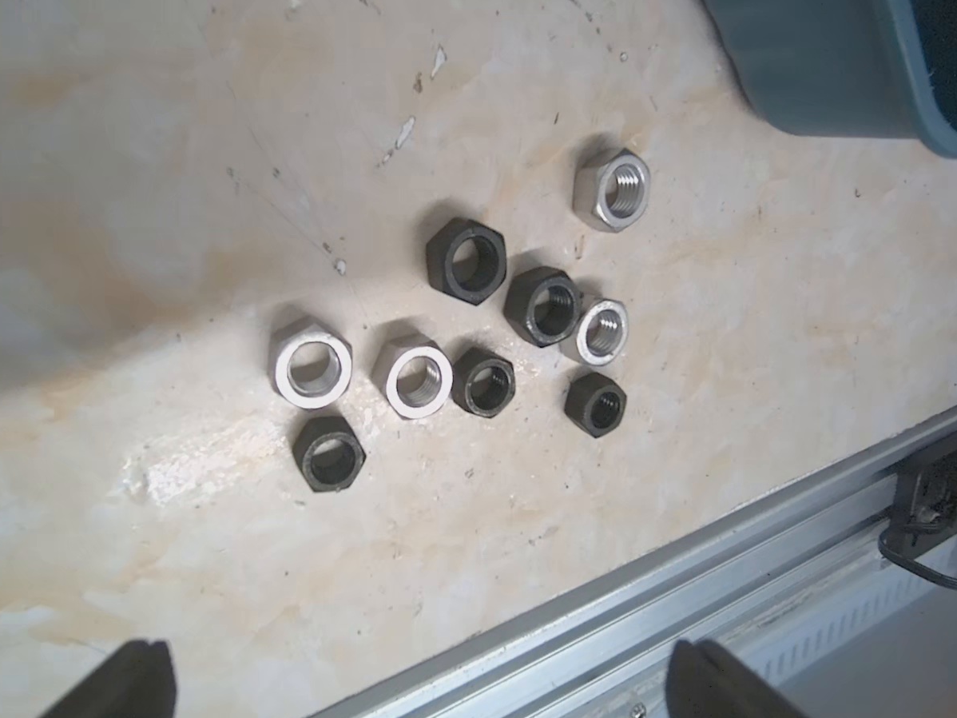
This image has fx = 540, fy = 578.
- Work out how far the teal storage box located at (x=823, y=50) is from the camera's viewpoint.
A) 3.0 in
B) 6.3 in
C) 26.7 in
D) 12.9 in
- B
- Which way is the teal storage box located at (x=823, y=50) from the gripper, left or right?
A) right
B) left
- A
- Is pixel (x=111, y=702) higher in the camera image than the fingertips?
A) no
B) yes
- A
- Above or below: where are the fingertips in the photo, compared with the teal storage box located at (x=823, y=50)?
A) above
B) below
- B
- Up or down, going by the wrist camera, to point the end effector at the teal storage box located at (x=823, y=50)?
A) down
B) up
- B
